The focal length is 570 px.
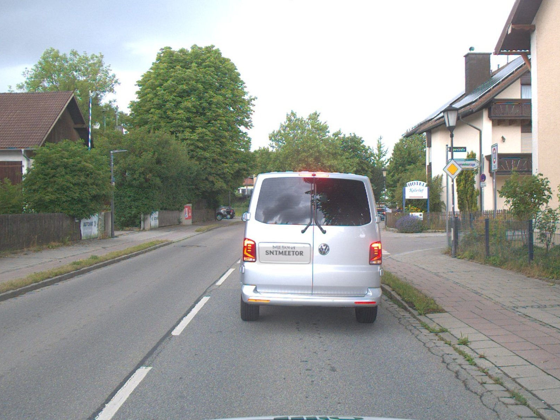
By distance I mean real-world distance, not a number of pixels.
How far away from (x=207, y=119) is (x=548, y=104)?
33048mm

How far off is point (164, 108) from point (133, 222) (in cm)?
1427

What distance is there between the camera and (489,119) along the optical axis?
112 feet

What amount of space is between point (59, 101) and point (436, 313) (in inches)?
1436

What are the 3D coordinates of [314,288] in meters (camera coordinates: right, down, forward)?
(0.42, 0.91, 6.92)

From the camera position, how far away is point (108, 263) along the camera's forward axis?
14908 millimetres

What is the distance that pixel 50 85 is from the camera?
156ft

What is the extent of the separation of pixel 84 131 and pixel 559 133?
3546 centimetres

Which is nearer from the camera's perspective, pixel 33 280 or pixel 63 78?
pixel 33 280

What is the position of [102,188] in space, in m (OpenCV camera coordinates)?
(-6.82, -0.80, 21.85)

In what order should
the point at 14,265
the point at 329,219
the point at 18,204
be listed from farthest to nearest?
the point at 18,204, the point at 14,265, the point at 329,219

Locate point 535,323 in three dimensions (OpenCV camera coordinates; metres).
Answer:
(3.31, 1.40, 7.27)

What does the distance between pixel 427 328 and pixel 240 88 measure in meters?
46.2

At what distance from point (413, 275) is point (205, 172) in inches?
1346

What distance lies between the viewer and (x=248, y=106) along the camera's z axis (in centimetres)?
4908

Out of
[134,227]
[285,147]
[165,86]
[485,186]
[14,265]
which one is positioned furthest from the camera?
[285,147]

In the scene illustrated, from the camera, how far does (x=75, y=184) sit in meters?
20.6

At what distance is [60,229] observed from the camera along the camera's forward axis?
1979cm

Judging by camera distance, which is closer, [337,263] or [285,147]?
[337,263]

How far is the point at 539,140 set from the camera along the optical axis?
16905 mm

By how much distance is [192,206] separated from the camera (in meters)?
45.5

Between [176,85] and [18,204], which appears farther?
[176,85]

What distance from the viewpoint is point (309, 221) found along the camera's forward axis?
22.8 ft
